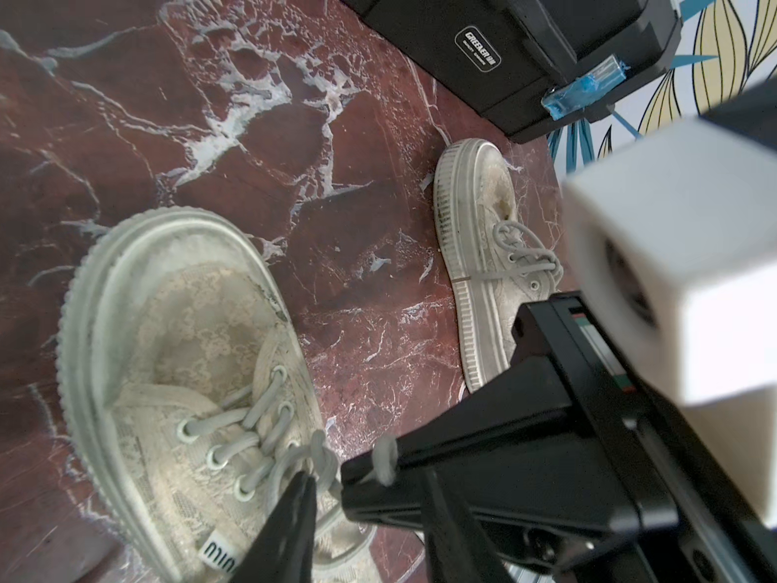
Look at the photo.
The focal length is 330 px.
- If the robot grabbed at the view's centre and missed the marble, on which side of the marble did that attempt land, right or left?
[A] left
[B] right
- B
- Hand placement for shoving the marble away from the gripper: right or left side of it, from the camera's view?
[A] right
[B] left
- A
